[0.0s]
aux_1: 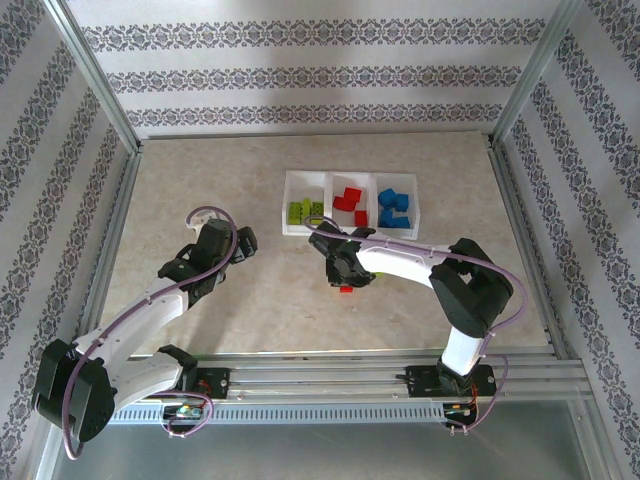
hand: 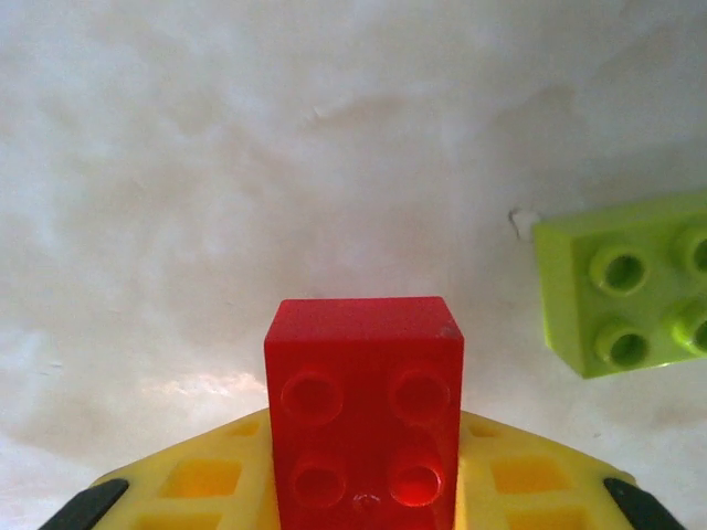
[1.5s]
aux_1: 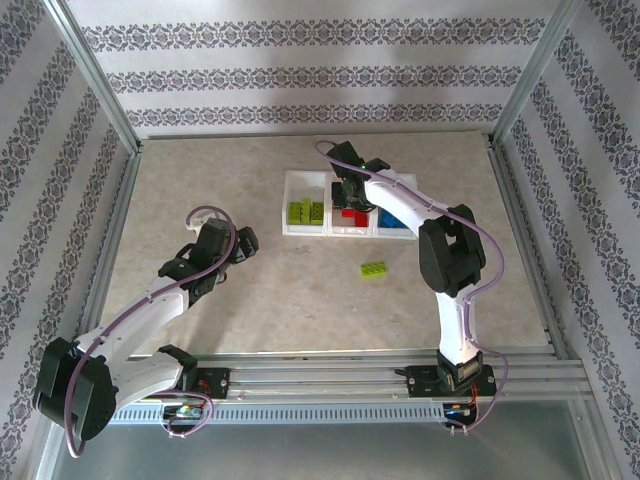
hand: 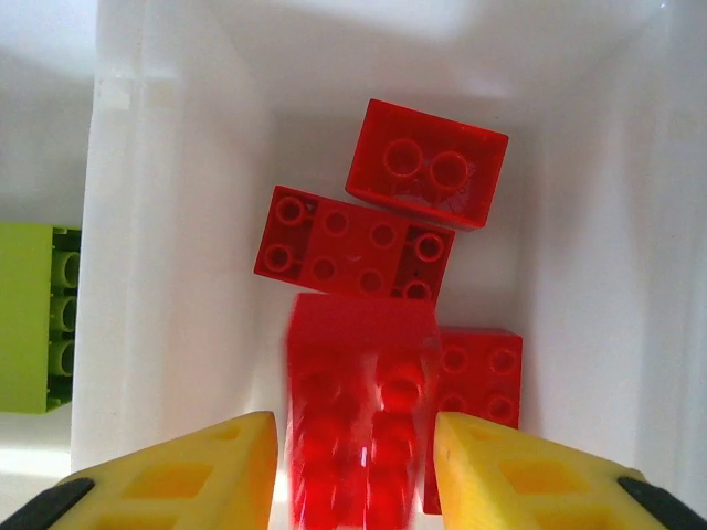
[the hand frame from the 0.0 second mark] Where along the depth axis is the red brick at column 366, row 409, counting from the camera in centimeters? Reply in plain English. The estimated depth of the red brick at column 366, row 409 from the camera is 7.1cm.
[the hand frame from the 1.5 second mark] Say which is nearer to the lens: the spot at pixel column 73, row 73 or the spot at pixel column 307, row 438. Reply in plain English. Looking at the spot at pixel column 73, row 73 and the spot at pixel column 307, row 438, the camera sits closer to the spot at pixel column 307, row 438.
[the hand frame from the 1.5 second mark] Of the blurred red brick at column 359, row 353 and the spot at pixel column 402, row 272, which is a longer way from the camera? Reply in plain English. Given the blurred red brick at column 359, row 353 and the spot at pixel column 402, row 272, the farther one from the lens is the spot at pixel column 402, row 272.
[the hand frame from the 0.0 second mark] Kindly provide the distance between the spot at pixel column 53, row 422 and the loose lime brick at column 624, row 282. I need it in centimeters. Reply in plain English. Taking depth into account, the spot at pixel column 53, row 422 and the loose lime brick at column 624, row 282 are 14.3cm apart.
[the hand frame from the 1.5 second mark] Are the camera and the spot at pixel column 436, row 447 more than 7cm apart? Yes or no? yes
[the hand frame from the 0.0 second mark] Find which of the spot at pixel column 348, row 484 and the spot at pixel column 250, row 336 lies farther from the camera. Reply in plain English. Comparing the spot at pixel column 348, row 484 with the spot at pixel column 250, row 336, the object at greater depth is the spot at pixel column 250, row 336.
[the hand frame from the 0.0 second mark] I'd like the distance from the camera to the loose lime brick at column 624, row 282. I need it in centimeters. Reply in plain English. The photo places the loose lime brick at column 624, row 282 at a depth of 8.3cm.
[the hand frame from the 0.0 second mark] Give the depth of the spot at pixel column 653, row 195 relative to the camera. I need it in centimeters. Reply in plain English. The spot at pixel column 653, row 195 appears at a camera distance of 10.0cm.
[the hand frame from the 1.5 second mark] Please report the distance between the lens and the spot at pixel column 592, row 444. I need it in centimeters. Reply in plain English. From the lens, the spot at pixel column 592, row 444 is about 10.6cm away.
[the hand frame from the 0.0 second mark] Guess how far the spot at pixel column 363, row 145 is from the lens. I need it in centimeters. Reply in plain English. Along the camera's viewing axis, the spot at pixel column 363, row 145 is 9.8cm out.
